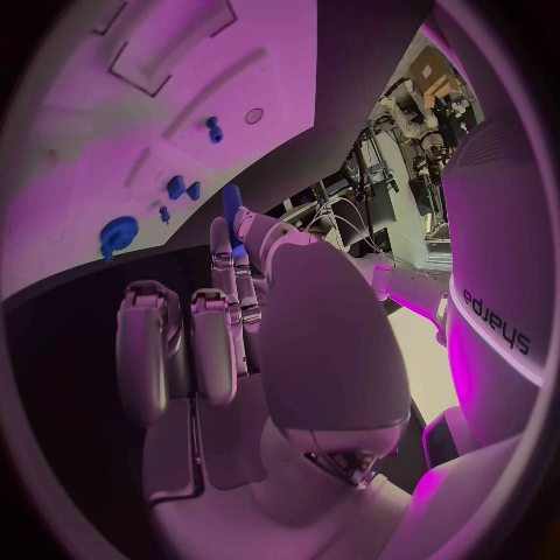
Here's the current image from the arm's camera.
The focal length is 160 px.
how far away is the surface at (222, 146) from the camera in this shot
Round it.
Around 6 inches
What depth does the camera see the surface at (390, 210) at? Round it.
Around 49 inches
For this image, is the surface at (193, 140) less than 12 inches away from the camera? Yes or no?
Yes
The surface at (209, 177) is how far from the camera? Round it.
Around 8 inches
